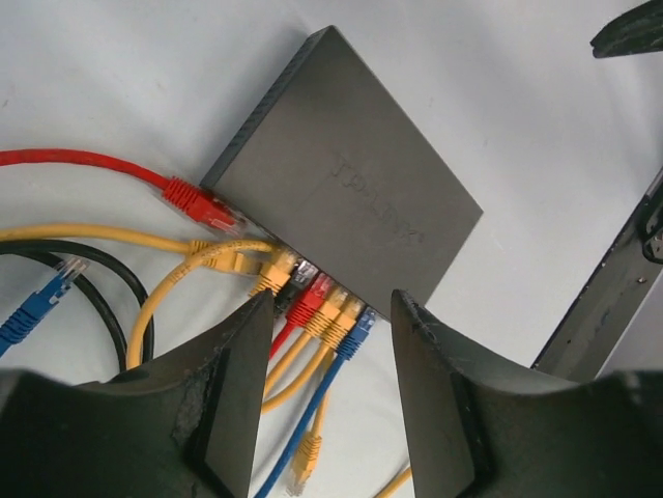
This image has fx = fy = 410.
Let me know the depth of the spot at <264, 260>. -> 9.4 in
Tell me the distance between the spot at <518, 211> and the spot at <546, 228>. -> 2.0 in
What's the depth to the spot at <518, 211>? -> 14.0 in
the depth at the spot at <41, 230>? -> 6.9 in
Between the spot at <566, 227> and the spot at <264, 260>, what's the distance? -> 12.6 in
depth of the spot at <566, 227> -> 15.8 in
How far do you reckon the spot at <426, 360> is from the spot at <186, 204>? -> 6.2 in
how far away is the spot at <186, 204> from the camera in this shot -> 8.2 in
